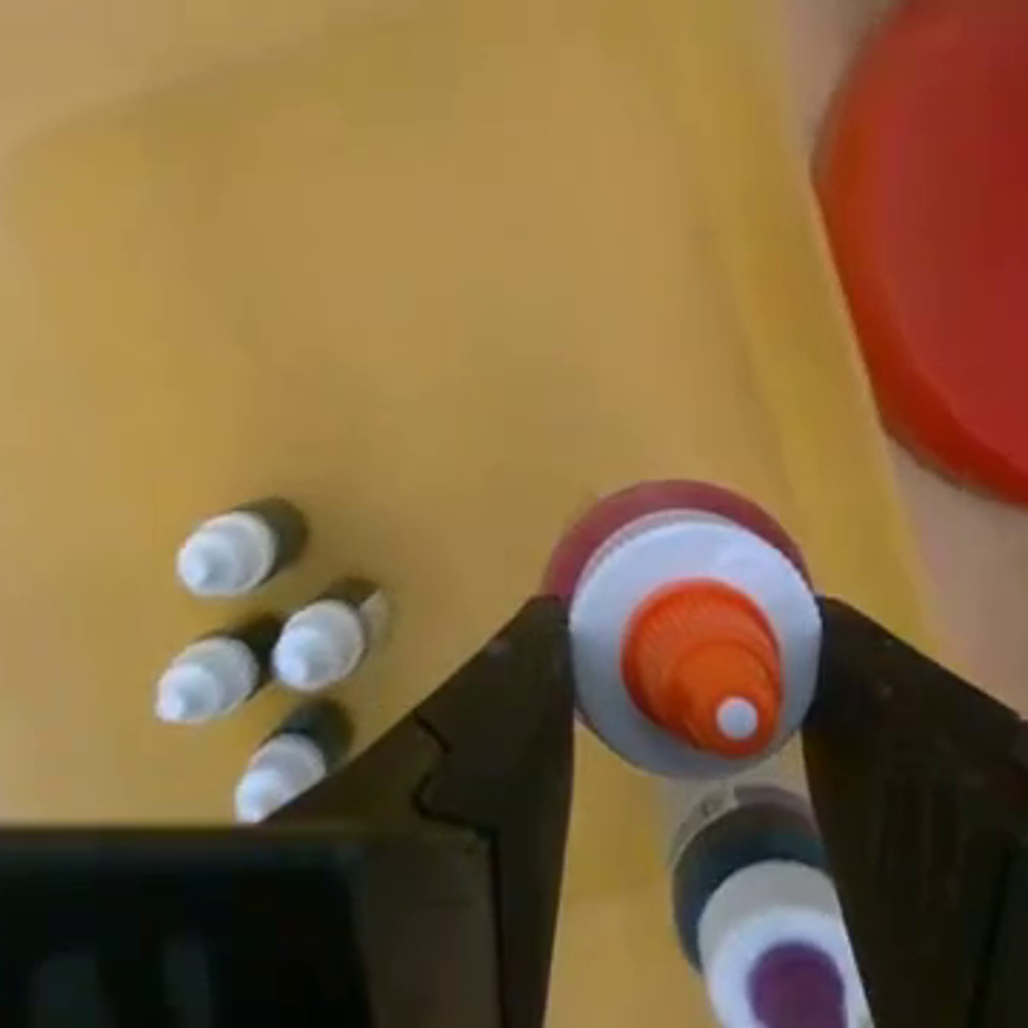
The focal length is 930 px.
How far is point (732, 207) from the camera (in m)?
0.228
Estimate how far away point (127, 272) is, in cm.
23.0
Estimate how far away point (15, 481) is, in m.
0.236
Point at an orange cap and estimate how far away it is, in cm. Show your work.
Location: (701, 652)
Endpoints: (623, 668), (778, 668)
Size in pixels = 778 - 623 = 155 px
Physical size ≈ 1.6 cm
Depth = focal length * physical size / size in pixels = 930 * 1.6 / 155 = 9.6 cm
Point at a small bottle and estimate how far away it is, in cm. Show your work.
Location: (244, 543)
Endpoints: (225, 515), (259, 584)
Size in pixels = sqrt((259 - 225)^2 + (584 - 515)^2) = 77 px
Physical size ≈ 1.7 cm
Depth = focal length * physical size / size in pixels = 930 * 1.7 / 77 = 20.5 cm
